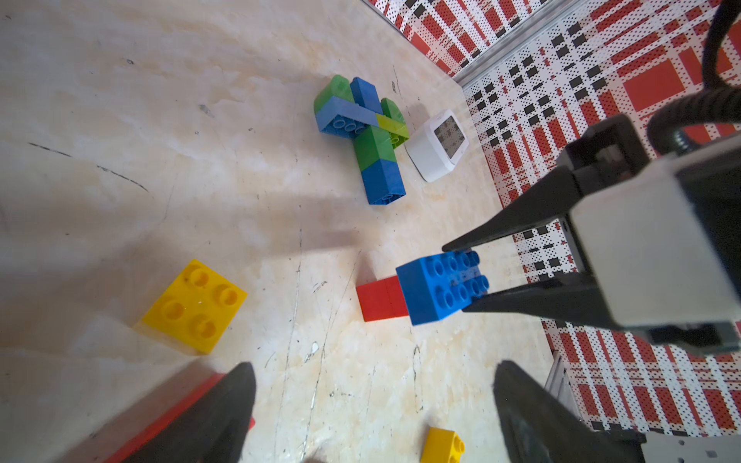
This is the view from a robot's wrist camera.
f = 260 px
sideways alignment to the red block: 0.6 cm to the right
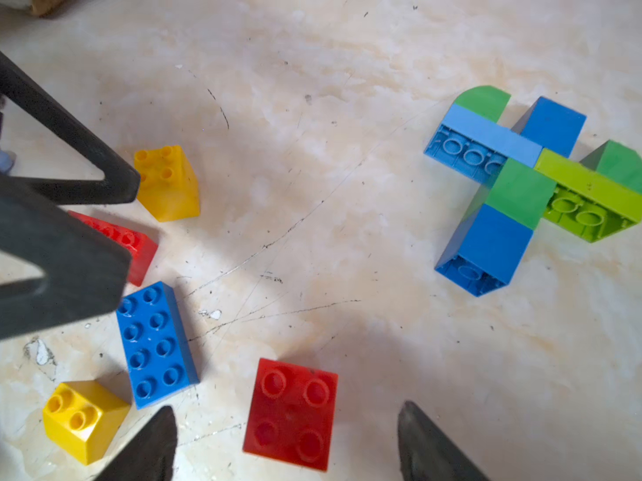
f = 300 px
sideways alignment to the red square brick: 0.3 cm to the right
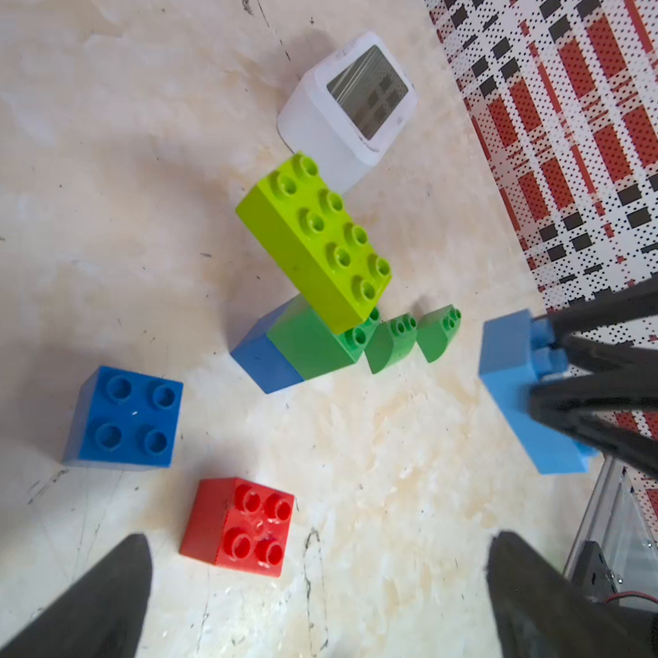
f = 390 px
sideways alignment to the red square brick at 239,527: 3.2 cm to the left
